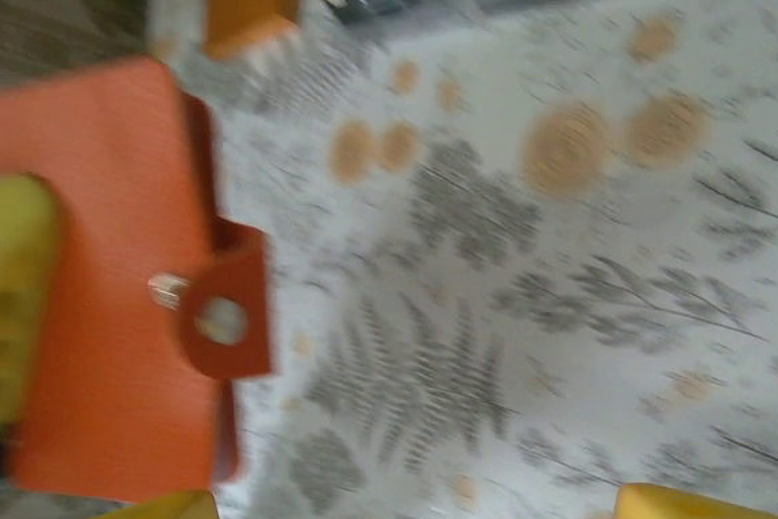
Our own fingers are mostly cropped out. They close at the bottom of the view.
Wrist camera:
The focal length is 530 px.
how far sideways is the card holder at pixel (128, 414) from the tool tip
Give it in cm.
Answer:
6.9 to the left
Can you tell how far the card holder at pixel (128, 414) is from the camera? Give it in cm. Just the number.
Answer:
12.7
